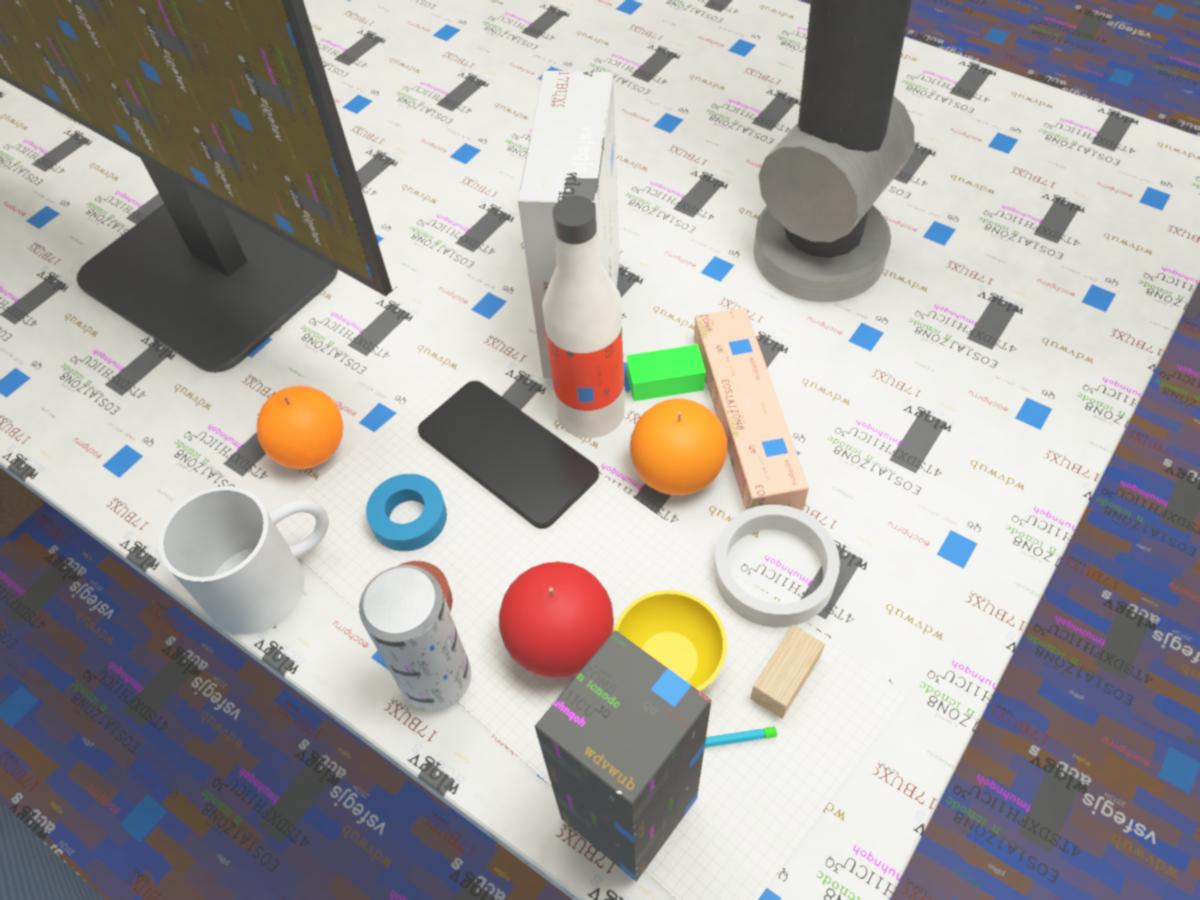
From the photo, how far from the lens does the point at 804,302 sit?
93.7cm

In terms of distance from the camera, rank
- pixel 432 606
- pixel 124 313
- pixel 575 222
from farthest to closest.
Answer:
pixel 124 313
pixel 575 222
pixel 432 606

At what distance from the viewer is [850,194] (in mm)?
822

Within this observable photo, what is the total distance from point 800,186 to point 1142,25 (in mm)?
2198

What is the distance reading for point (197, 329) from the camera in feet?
3.073

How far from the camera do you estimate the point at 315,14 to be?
4.033 feet

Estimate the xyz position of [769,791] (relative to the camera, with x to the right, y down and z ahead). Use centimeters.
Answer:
(11.6, 23.4, 68.9)

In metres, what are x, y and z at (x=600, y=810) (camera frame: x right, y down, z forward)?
(0.000, 0.203, 0.566)

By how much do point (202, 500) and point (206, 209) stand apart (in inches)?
12.38

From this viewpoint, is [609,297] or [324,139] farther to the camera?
[609,297]

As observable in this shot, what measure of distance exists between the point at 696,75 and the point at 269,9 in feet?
2.129

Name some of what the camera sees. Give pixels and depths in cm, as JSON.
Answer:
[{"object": "mug", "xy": [226, 542], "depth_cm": 78.9}]

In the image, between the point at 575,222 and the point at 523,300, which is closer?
the point at 575,222

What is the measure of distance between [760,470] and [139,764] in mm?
1241

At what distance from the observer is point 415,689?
69.1cm

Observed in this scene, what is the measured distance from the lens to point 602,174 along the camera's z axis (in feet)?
2.498

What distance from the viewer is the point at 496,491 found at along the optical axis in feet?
2.702

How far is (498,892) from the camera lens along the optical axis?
4.733ft
